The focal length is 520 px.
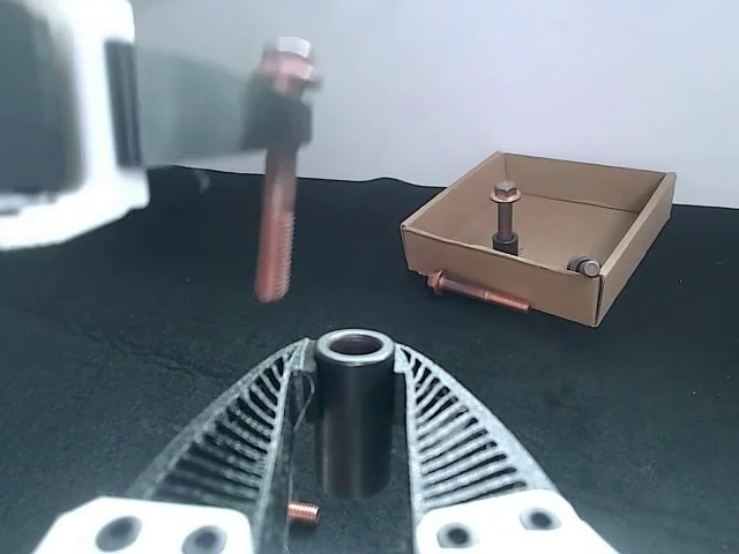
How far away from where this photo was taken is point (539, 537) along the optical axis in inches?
2.96

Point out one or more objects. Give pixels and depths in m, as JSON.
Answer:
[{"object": "upright sleeve", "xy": [355, 428], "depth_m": 0.126}]

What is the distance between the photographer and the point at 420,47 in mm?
547

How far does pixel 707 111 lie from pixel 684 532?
0.38 meters

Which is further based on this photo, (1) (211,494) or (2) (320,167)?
(2) (320,167)

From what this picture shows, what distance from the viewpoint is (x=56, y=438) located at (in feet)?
1.10

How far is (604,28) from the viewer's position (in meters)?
0.46

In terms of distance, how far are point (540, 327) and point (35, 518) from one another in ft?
1.05

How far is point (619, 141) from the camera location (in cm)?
50.3

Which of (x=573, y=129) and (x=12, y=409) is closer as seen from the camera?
(x=12, y=409)

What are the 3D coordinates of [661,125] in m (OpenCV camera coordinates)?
(0.255, -0.139, 0.478)

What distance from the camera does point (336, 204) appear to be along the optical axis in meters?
0.57

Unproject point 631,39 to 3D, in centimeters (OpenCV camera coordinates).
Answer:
(21.7, -20.8, 45.7)

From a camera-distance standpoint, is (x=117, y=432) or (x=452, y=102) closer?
(x=117, y=432)

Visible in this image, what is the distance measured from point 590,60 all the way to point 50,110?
1.624 feet

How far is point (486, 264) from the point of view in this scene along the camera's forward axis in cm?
37.8

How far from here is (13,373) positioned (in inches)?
15.88

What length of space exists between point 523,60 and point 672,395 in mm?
352
